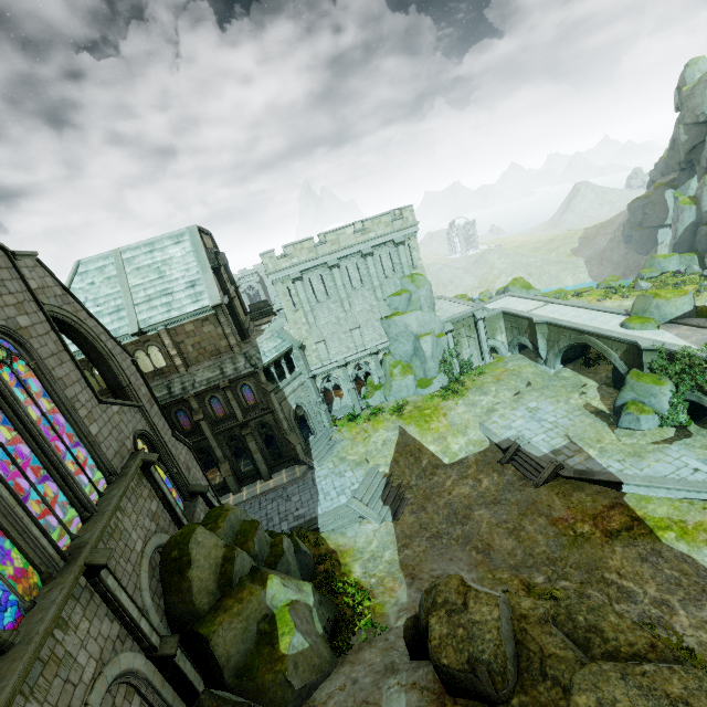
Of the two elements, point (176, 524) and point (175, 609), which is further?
point (176, 524)

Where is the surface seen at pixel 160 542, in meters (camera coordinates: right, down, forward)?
(-8.17, 8.03, 14.98)

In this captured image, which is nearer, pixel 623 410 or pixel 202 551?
pixel 202 551

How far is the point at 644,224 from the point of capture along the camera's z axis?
62688 mm

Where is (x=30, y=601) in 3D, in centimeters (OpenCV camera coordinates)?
(-833, 639, 911)

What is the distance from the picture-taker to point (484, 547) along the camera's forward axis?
20.1 m

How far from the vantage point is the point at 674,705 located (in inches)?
291

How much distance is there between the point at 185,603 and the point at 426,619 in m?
9.27

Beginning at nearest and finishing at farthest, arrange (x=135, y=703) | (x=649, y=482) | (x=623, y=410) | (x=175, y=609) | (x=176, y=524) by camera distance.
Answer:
(x=135, y=703) → (x=175, y=609) → (x=176, y=524) → (x=649, y=482) → (x=623, y=410)

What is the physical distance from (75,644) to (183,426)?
68.4 ft

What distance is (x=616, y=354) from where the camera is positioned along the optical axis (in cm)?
2500

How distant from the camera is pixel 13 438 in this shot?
10945 millimetres

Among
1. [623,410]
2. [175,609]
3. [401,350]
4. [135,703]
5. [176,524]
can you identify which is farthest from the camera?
[401,350]

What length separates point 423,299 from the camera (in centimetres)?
3212

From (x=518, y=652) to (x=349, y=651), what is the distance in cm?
755

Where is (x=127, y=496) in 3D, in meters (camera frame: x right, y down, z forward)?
(-9.07, 5.74, 14.20)

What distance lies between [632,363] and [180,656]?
29.5 metres

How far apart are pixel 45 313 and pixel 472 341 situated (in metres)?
32.4

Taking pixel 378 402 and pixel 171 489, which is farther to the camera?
pixel 378 402

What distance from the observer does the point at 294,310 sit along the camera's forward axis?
3066cm

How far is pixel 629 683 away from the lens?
798 centimetres

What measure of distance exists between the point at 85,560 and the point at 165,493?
603 centimetres

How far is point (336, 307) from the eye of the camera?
104 ft
